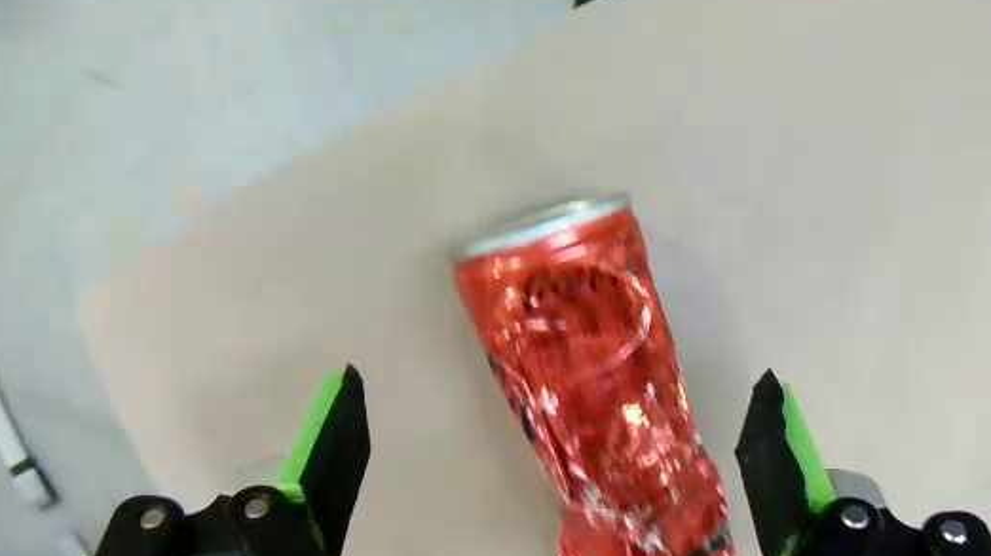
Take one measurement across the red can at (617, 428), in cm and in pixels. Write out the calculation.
Physical size ≈ 4.1 cm
Endpoints: (537, 455), (689, 404)
Size in pixels = sqrt((689 - 537)^2 + (455 - 404)^2) = 160 px
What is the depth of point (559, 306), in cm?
16.1
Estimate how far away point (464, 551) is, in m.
0.208
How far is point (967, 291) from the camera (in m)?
0.206
